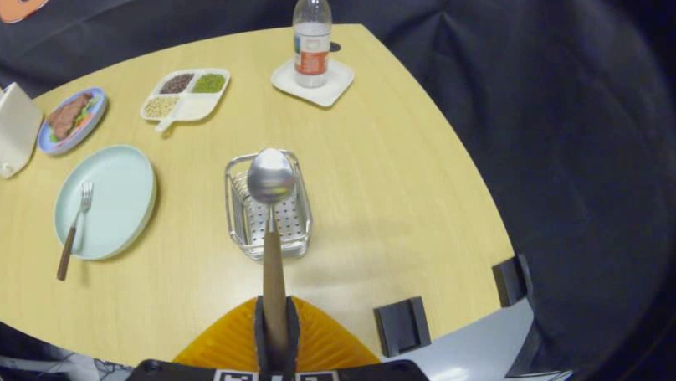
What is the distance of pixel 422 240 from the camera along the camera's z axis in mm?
334

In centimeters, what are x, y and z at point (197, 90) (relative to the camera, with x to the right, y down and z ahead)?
(-25.5, -21.7, 42.3)

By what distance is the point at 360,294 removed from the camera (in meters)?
0.290

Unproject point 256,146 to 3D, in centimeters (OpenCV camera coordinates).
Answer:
(-12.1, -7.5, 38.6)

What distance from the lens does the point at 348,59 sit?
0.527m

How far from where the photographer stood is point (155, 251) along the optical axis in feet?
0.927

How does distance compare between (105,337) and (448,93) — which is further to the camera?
(448,93)

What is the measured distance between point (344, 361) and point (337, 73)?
1.708 ft

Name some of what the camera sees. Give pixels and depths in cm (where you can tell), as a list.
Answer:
- brown wooden handle [65, 260]: 20.4 cm
- light wooden table [412, 210]: 35.5 cm
- pale mint round plate [107, 202]: 29.9 cm
- silver wire cutlery holder [290, 223]

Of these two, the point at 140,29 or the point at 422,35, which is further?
the point at 422,35

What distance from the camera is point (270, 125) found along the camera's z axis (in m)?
0.412

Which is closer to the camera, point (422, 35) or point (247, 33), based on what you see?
point (247, 33)

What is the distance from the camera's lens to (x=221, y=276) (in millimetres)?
282

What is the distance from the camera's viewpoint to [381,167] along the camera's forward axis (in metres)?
0.387

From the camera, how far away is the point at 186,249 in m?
0.292

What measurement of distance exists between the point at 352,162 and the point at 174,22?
754 millimetres

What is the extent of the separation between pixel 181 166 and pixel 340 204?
0.245 metres

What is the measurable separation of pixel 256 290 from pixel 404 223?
0.206 m
